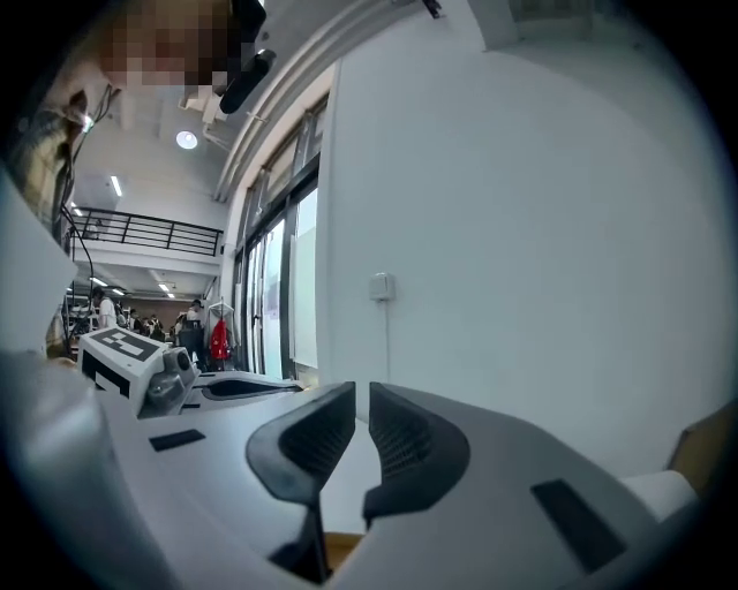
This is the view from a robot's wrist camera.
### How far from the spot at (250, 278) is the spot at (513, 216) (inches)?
121 in

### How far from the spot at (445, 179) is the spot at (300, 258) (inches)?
57 in

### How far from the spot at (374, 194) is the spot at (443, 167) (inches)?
12 in

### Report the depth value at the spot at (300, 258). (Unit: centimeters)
163 cm

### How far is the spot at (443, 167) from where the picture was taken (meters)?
0.50 m

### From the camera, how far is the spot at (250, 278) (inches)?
97 in

